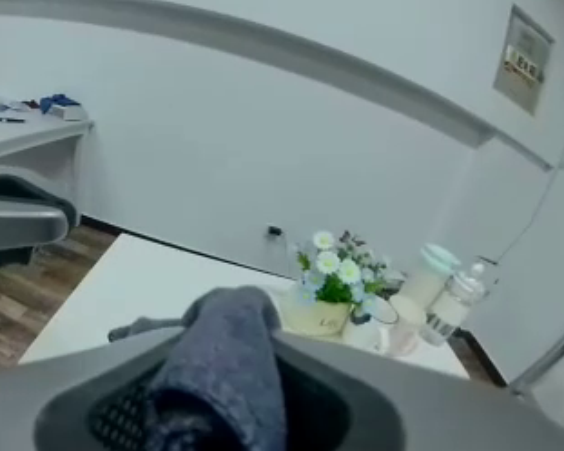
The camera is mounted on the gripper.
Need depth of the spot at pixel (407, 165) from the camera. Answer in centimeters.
160.5 centimeters
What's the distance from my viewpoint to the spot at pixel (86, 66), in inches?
46.4 inches
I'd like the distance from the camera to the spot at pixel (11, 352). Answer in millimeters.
760 millimeters
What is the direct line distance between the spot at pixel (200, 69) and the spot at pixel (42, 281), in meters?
1.480 meters
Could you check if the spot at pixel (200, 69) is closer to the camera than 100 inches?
yes
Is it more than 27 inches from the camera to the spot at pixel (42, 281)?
yes
